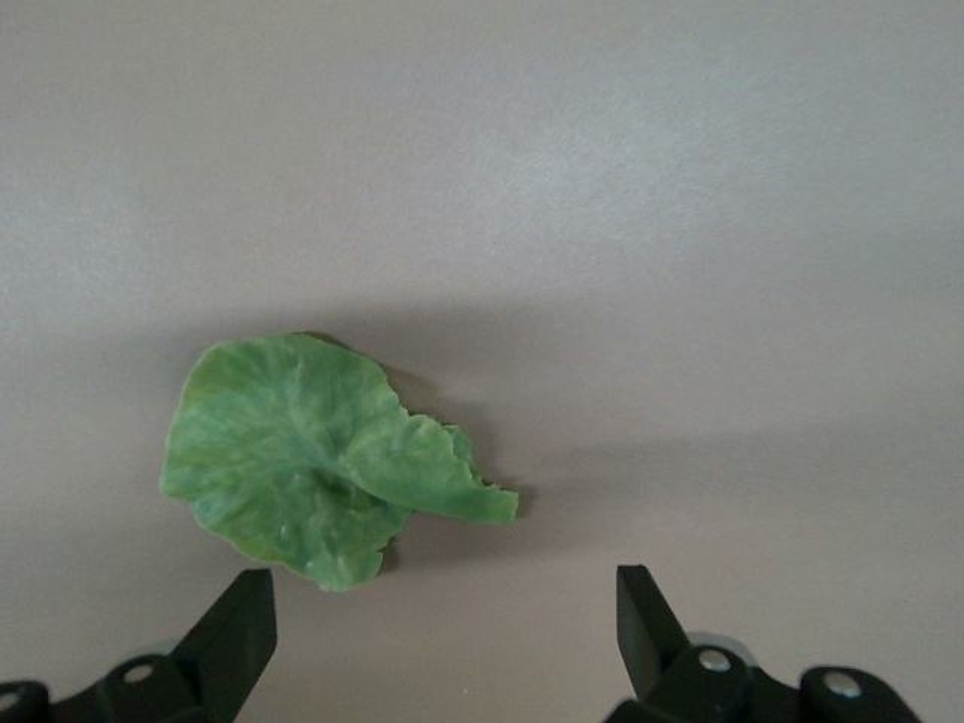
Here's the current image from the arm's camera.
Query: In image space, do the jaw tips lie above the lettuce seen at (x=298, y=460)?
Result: nope
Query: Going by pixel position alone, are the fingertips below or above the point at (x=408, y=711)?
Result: above
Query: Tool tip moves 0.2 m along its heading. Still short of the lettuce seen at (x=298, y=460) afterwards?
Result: nope
